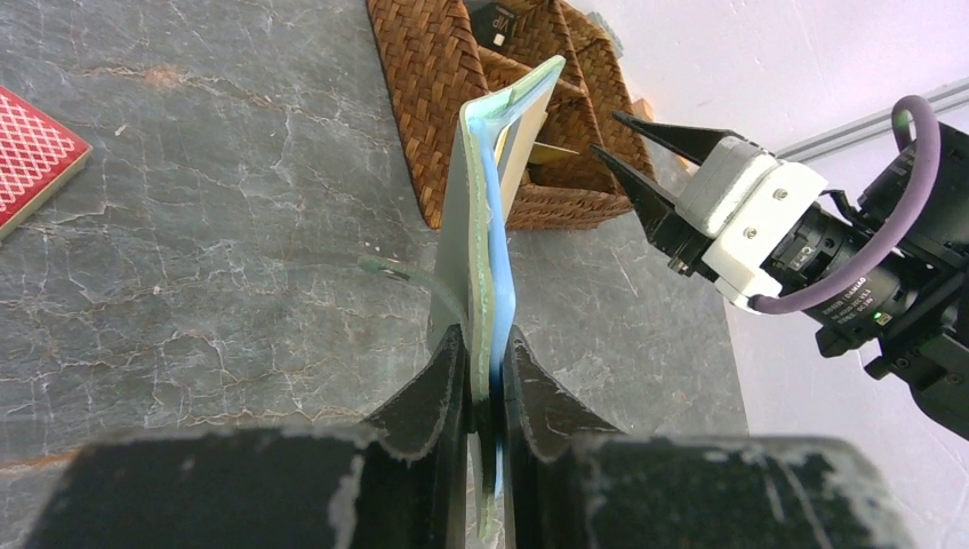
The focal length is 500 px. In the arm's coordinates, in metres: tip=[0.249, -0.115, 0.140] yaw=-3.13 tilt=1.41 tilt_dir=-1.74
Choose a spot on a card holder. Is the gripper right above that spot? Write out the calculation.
Card holder: pixel (480, 229)
Going straight down, the gripper lands at: (277, 401)
Gap right in the image ≈ -0.027 m (measured in the arm's xy plane; from this camera angle, the point appears right of the landing spot)
Gap up in the image ≈ 0.016 m
Image right, in the arm's axes = (cos(yaw), sin(yaw)) = (cos(-3.13), sin(-3.13)) = (-1.000, -0.012)
Image up, in the arm's axes = (-sin(yaw), cos(yaw)) = (0.012, -1.000)
Move = gap right · image right + gap up · image up = -0.027 · (-1.000, -0.012) + 0.016 · (0.012, -1.000) = (0.027, -0.016) m
Target = tip + move = (0.249, -0.115) + (0.027, -0.016) = (0.276, -0.131) m
Distance to move = √(0.027² + (-0.016)²) = 0.031 m
Lined up (within 0.02 m)? 0.031 ≥ 0.02, so no
